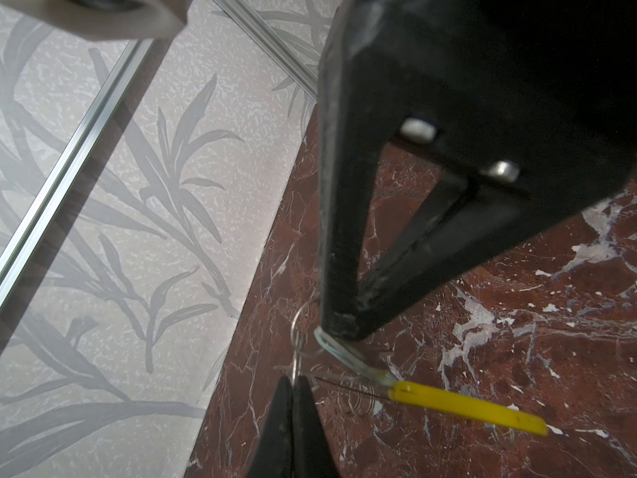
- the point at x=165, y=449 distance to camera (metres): 0.519
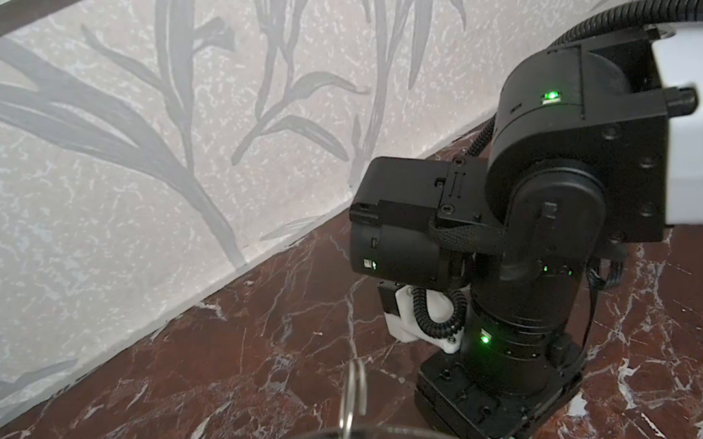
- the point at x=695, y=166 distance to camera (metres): 0.151
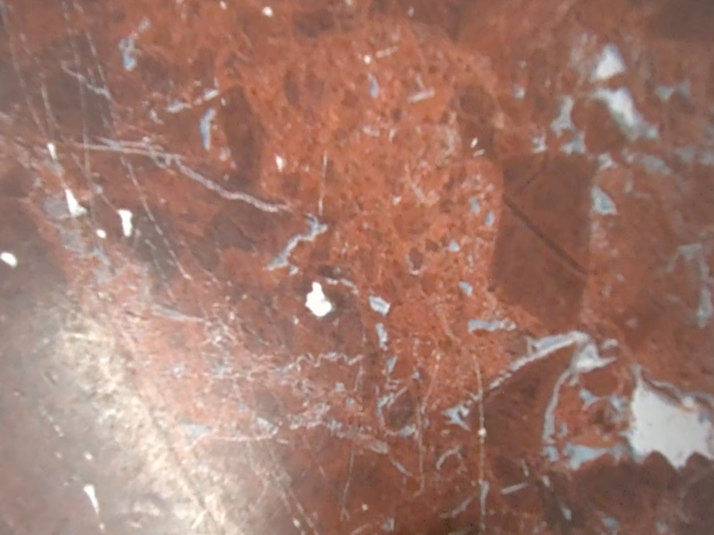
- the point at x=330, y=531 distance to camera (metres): 0.095
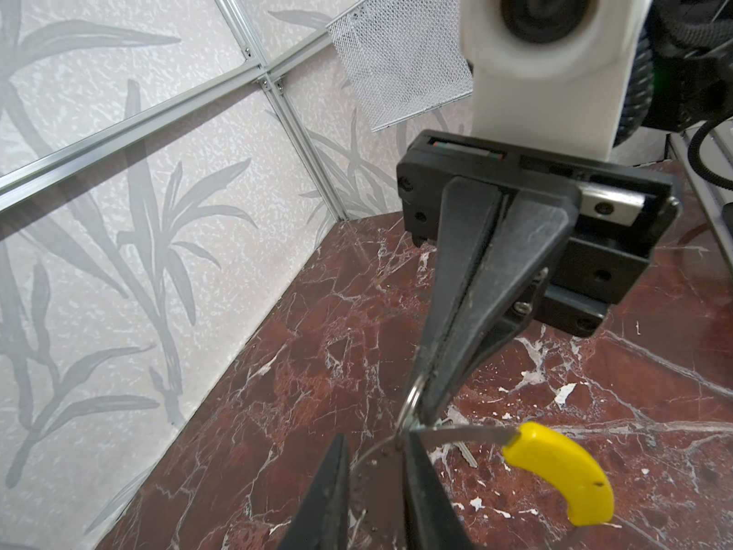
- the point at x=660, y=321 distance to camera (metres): 0.313
